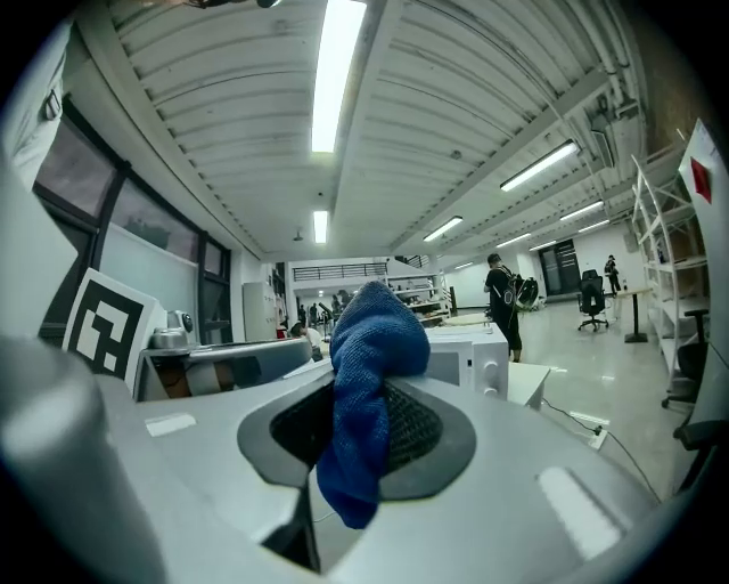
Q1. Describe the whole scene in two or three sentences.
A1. A blue cloth is held in the gripper in the foreground, with a black-and-white square marker on a board at the left near dark-framed windows. Behind it is a large room with a ribbed white ceiling, long ceiling lights and a shiny pale floor. A person in dark clothes stands in the middle distance, with office chairs and white shelving towards the right.

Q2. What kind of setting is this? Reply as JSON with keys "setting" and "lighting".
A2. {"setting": "large open indoor workspace", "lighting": "long ceiling lights"}

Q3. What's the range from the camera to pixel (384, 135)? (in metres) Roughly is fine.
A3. 1.4

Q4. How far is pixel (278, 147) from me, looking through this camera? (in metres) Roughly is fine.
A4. 1.4

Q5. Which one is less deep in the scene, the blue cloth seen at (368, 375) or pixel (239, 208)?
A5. blue cloth seen at (368, 375)

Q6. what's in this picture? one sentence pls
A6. A fisheye view of a gripper holding a bunched-up blue cloth, with a bright, open indoor workspace and a few people in the background.

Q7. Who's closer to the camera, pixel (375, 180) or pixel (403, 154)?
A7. pixel (403, 154)

